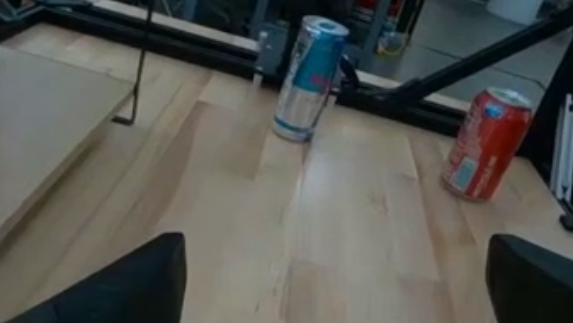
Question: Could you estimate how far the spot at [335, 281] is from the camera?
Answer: The camera is 44.4 cm from the spot at [335, 281].

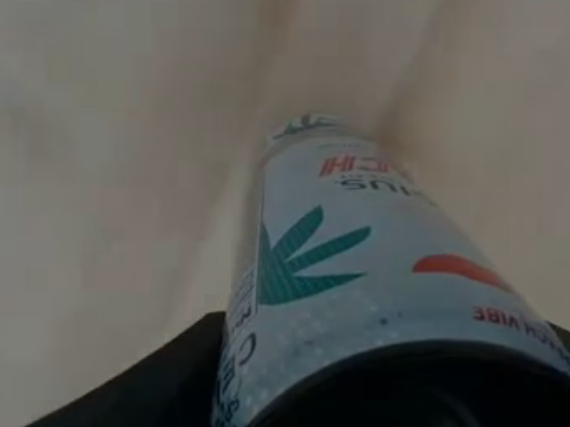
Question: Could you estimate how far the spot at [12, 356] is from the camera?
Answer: The camera is 24.3 cm from the spot at [12, 356].

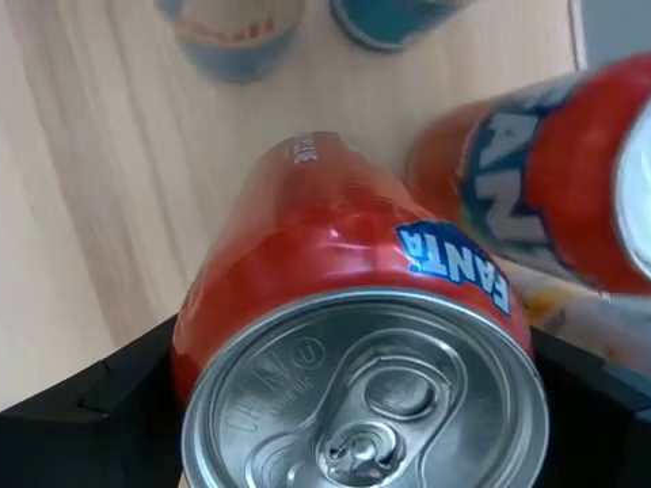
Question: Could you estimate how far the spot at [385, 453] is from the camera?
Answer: The camera is 7.5 cm from the spot at [385, 453].

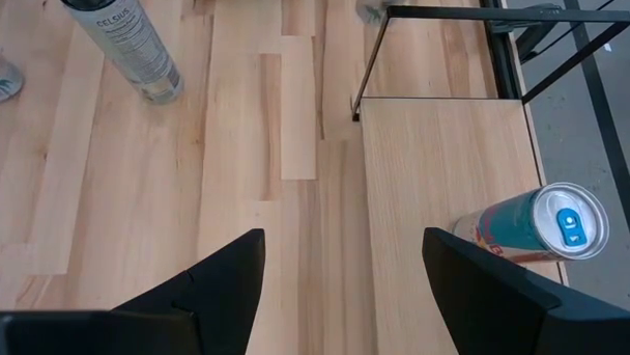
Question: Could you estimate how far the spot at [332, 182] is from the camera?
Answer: The camera is 40.8 cm from the spot at [332, 182].

